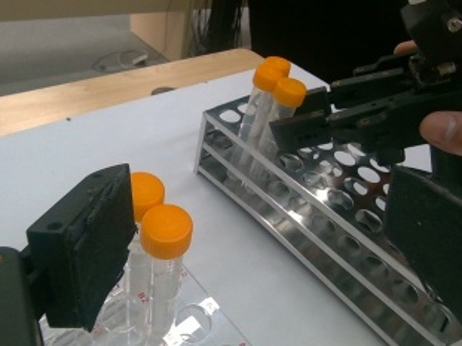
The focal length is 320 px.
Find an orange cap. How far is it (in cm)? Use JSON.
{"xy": [167, 223], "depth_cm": 12.9}
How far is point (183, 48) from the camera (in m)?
1.802
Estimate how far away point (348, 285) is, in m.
0.244
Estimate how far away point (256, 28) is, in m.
1.467
